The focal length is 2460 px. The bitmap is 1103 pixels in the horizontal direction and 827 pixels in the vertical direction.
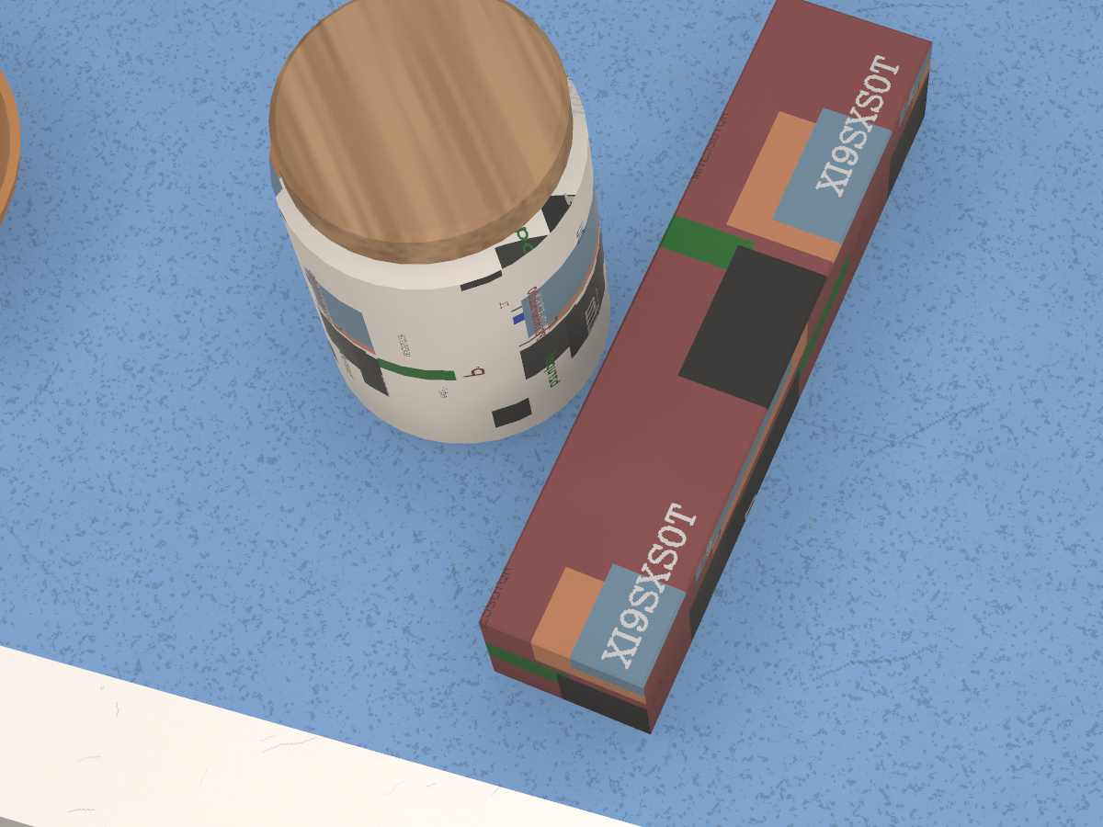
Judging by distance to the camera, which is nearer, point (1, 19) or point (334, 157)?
point (334, 157)

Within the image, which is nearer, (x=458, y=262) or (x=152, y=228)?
(x=458, y=262)

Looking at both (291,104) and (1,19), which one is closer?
(291,104)

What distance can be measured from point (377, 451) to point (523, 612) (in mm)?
89

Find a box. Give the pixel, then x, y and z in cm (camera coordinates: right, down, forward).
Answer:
[709, 365], at (4.2, -1.3, 65.0)

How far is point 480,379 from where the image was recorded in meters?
0.649

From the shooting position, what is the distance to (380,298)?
1.995 ft

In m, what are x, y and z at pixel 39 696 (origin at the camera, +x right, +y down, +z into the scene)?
(-0.062, 0.034, 0.300)

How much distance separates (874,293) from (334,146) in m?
0.181

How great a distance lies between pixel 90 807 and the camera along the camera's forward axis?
293 mm

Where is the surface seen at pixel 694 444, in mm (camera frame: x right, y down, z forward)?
(37, 8, 641)

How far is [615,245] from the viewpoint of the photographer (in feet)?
2.343

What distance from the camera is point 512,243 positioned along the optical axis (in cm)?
60.0

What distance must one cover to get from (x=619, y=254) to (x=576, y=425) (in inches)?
3.31

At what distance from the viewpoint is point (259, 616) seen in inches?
26.59

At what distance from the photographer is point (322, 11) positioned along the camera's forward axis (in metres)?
0.756

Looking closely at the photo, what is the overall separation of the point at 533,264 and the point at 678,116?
139 mm

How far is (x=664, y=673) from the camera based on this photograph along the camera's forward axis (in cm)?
63.7
